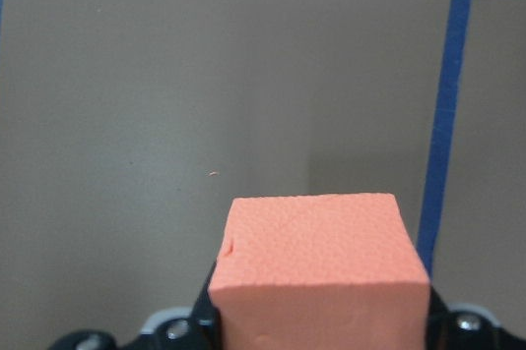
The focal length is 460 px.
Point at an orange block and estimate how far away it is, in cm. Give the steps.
Position in the image: (318, 271)
Opposite edges: (215, 271), (425, 271)
Size in the image = 425 − 215 = 210 px
True size ≈ 5.5 cm
Depth = focal length × true size / size in the image = 460 × 5.5 / 210 = 12.0 cm
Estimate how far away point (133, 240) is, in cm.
24.3
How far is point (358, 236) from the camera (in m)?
0.13
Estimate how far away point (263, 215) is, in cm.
14.5
